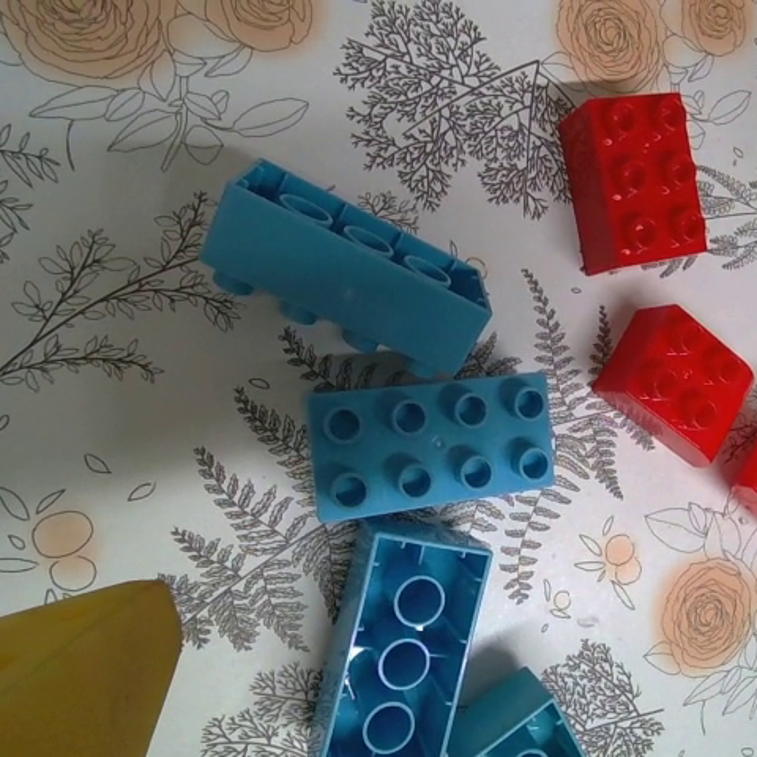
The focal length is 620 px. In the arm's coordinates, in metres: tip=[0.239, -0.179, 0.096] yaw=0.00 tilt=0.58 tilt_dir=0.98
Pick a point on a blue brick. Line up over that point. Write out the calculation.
Blue brick: at (284, 237)
Going straight down, the gripper lands at: (396, 525)
Error right in the image ≈ -0.026 m
Error up in the image ≈ 0.066 m
Image right, in the arm's axes = (cos(yaw), sin(yaw)) = (cos(0.00), sin(0.00)) = (1.000, 0.000)
Image up, in the arm's axes = (-sin(yaw), cos(yaw)) = (0.000, 1.000)
Move = error right * image right + error up * image up = -0.026 * (1.000, 0.000) + 0.066 * (0.000, 1.000) = (-0.026, 0.066) m
Goal = tip + move = (0.239, -0.179) + (-0.026, 0.066) = (0.213, -0.113) m
Length of the move = sqrt((-0.026)^2 + 0.066^2) = 0.071 m
Lined up already (within 0.02 m)? 0.071 >= 0.02, so no
